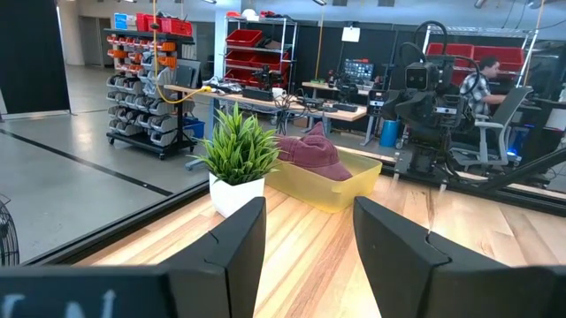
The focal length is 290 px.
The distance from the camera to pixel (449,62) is 578 mm.
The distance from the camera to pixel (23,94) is 3638 mm.
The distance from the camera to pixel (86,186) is 2370 mm.
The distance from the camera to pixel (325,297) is 328 mm.
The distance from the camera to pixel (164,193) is 2395 mm.
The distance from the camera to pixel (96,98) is 5030 mm.
